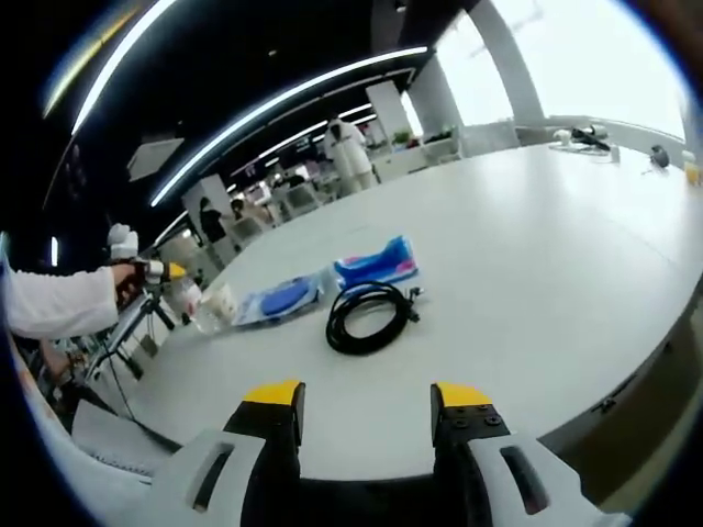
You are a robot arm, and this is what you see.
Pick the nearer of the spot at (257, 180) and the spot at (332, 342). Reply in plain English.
The spot at (332, 342) is closer.
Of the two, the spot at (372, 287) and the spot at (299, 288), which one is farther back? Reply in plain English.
It's the spot at (299, 288).
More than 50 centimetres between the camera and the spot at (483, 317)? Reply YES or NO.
NO
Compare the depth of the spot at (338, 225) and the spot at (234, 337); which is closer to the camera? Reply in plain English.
The spot at (234, 337), I think.
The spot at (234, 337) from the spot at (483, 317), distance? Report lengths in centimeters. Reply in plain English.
Best guess: 41.9 centimetres.
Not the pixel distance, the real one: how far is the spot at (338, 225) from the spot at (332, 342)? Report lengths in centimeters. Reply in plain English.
It comes to 52.6 centimetres.
